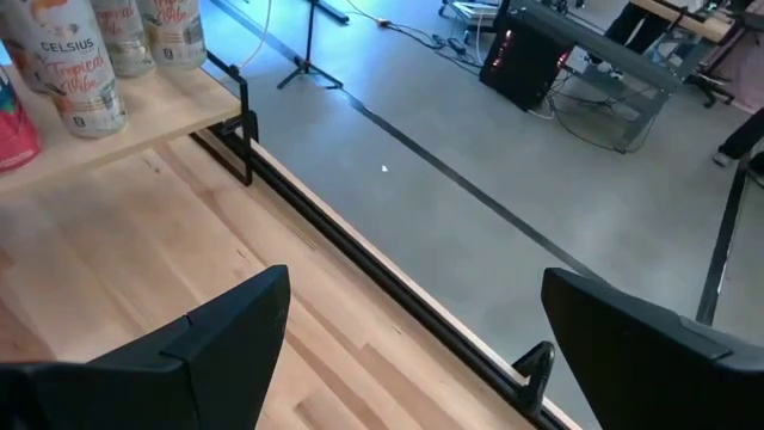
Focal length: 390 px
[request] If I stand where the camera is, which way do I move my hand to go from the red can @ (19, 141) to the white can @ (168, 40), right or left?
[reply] right
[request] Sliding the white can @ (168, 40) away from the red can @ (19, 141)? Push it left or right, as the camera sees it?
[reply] right
